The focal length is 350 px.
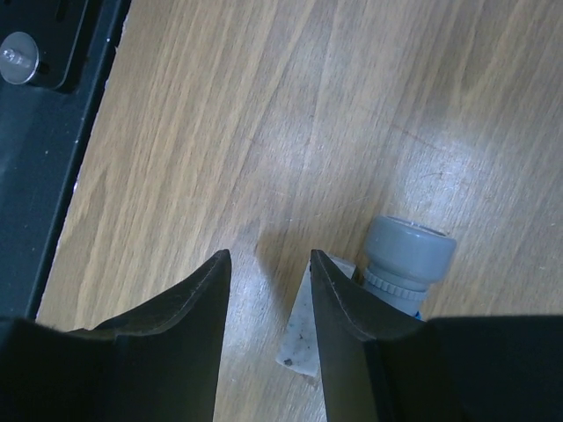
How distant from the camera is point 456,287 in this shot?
149 mm

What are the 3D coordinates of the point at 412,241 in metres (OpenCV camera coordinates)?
(0.046, 0.010, 0.123)

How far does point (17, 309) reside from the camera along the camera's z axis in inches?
8.48

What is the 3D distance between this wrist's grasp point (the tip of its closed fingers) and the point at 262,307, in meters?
0.036

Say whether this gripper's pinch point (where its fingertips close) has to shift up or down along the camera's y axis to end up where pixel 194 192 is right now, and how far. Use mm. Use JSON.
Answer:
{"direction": "up", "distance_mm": 30}

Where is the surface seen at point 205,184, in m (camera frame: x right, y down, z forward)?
(-0.041, -0.015, 0.179)

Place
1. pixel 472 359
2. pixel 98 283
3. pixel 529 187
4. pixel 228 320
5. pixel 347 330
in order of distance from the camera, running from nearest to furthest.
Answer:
pixel 472 359 < pixel 347 330 < pixel 529 187 < pixel 228 320 < pixel 98 283

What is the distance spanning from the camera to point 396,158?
6.07 inches

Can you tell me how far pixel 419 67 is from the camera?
0.151 metres

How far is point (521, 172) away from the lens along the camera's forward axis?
141mm

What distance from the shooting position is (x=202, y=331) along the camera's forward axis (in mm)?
98

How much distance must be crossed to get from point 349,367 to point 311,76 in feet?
0.444

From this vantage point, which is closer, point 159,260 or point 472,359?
point 472,359

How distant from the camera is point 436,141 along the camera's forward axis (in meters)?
0.150

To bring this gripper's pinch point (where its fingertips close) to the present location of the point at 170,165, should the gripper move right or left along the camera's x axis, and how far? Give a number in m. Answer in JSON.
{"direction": "left", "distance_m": 0.055}

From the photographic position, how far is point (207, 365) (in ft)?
0.338

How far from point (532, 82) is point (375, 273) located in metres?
0.102

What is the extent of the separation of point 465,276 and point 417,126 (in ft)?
0.225

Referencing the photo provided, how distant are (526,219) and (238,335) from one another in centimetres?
14.2

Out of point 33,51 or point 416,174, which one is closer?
point 416,174

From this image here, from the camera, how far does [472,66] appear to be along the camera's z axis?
14.5cm

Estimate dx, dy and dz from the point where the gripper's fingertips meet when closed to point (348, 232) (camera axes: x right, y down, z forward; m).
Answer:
(0.036, -0.011, 0.011)

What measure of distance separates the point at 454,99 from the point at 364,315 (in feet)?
0.371

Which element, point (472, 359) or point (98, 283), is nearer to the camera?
point (472, 359)

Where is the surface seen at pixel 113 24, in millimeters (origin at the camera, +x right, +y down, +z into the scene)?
(-95, -106, 191)

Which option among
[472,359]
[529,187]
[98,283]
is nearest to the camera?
[472,359]

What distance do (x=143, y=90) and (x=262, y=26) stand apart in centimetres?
7.3
